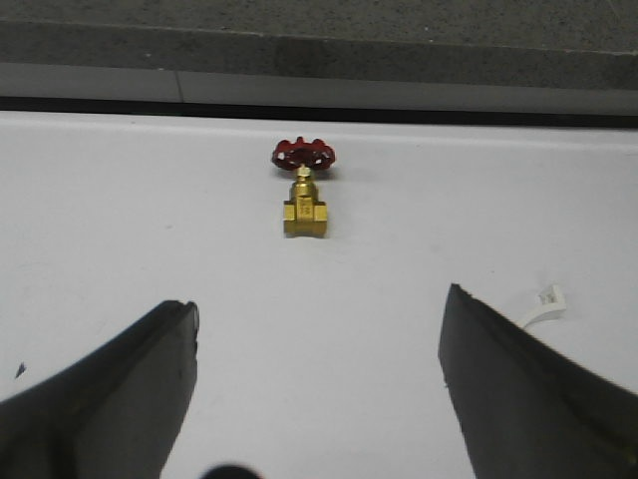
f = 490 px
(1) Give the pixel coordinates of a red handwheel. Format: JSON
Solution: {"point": [303, 154]}
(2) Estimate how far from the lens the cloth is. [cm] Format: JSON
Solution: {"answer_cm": null}
